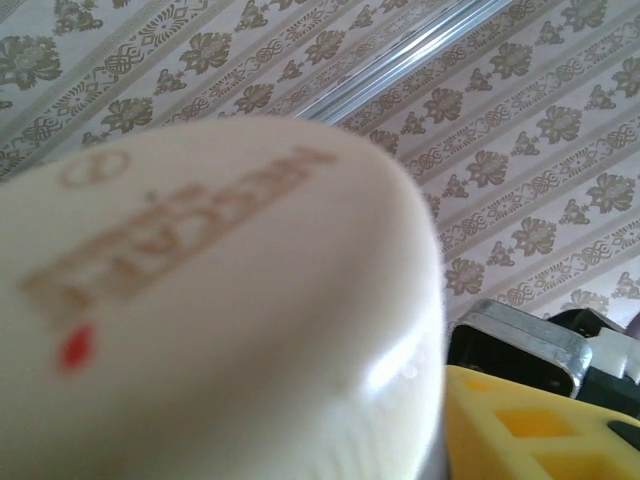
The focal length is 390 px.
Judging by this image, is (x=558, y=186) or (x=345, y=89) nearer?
(x=558, y=186)

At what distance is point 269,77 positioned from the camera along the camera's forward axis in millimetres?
597

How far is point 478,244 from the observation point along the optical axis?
0.679 metres

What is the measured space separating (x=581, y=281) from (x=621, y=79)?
33.9 centimetres

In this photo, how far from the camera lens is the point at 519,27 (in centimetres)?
67.6

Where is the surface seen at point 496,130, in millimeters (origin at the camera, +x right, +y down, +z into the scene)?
(303, -193, 678)

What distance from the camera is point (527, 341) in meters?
0.128

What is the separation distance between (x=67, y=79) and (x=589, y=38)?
30.68 inches

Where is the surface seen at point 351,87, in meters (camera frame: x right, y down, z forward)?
(0.052, -0.285, 0.723)

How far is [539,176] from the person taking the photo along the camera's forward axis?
65.9 cm

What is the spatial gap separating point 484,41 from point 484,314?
0.704 metres

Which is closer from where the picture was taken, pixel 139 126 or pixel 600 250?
pixel 139 126

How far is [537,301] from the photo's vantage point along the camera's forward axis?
0.653 m

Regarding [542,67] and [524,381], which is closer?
[524,381]

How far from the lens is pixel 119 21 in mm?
394

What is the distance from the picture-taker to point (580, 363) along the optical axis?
122 mm

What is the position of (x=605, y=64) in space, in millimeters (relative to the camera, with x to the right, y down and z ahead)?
(469, -293, 641)

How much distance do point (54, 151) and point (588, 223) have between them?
80.5 centimetres

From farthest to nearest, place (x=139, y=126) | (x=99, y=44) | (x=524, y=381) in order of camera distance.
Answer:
1. (x=139, y=126)
2. (x=99, y=44)
3. (x=524, y=381)

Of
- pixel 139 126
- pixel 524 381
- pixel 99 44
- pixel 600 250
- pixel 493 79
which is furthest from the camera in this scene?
pixel 493 79

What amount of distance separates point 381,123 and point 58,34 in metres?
0.511

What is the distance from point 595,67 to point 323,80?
45.7 cm

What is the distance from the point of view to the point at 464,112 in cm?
69.3
